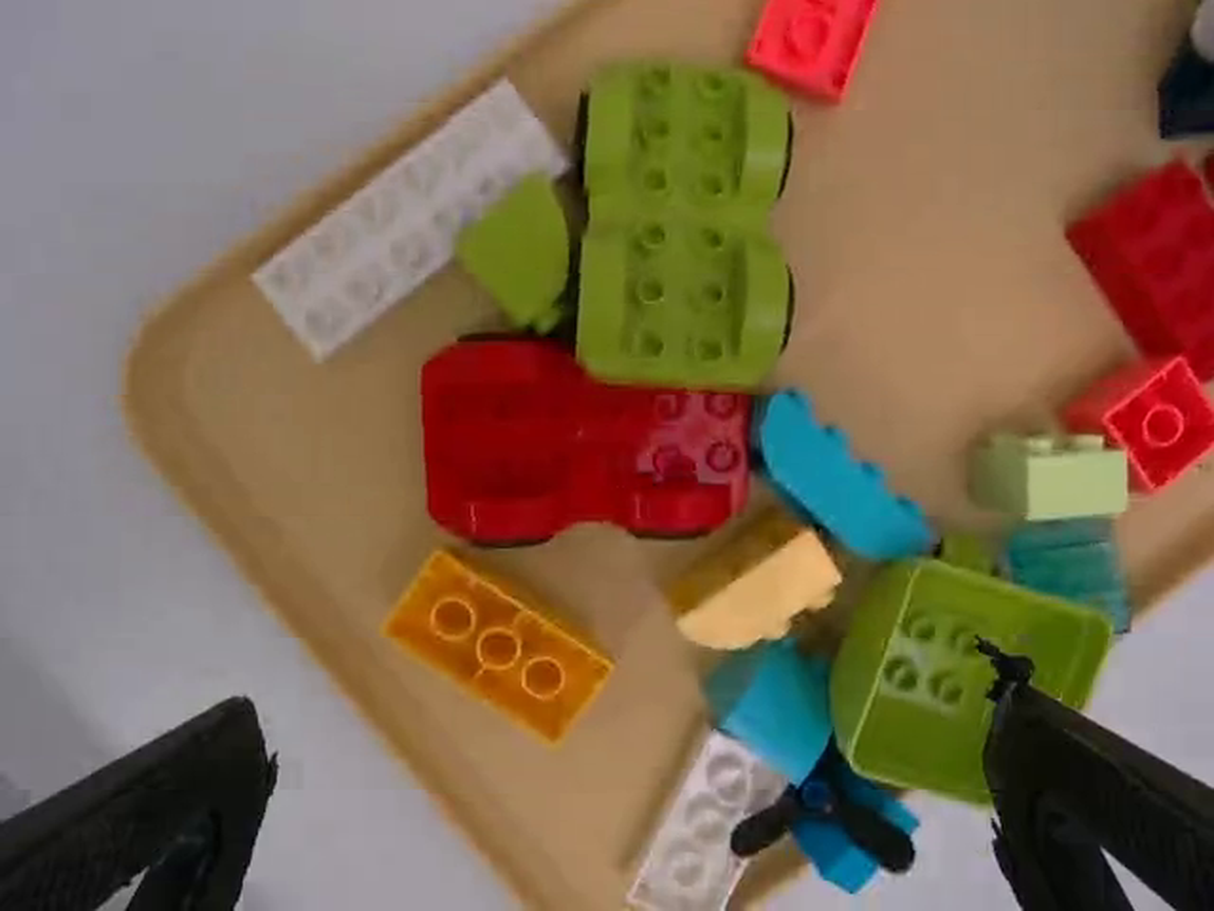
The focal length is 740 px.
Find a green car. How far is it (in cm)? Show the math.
Location: (683, 219)
Edges: (681, 385), (691, 65)
Span in pixels = √((691 - 681)² + (385 - 65)²) = 320 px
Physical span ≈ 9.3 cm
Depth = focal length × physical span / span in pixels = 740 × 9.3 / 320 = 21.5 cm
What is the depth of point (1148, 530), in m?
0.257
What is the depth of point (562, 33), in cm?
22.6
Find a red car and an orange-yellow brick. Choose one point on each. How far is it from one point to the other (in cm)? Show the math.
Red car: at (501, 439), depth ≈ 21.1 cm
Orange-yellow brick: at (497, 644), depth ≈ 22.3 cm
Gap across the image ≈ 6.1 cm
Depth gap = 22.3 - 21.1 = 1.2 cm
Straight-line distance = √(gap across the image² + depth gap²) = √(6.1² + 1.2²) = 6.2 cm
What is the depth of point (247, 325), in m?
0.229
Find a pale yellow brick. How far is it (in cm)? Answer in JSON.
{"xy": [754, 581], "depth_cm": 21.5}
